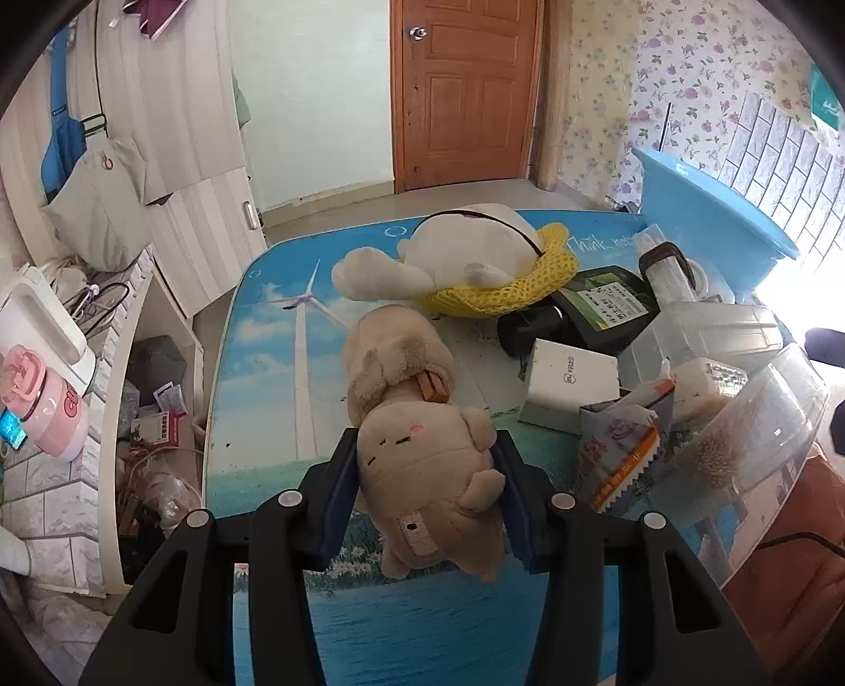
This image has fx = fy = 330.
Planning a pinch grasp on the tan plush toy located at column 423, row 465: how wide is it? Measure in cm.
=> 4.5 cm.
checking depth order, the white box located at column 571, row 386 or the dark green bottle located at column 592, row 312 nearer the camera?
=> The white box.
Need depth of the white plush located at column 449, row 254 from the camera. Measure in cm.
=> 14.3 cm.
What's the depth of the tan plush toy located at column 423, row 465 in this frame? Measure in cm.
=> 8.9 cm.
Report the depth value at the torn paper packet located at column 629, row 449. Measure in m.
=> 0.095 m.
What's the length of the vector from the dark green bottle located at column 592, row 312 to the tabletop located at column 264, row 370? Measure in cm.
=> 19.1 cm.
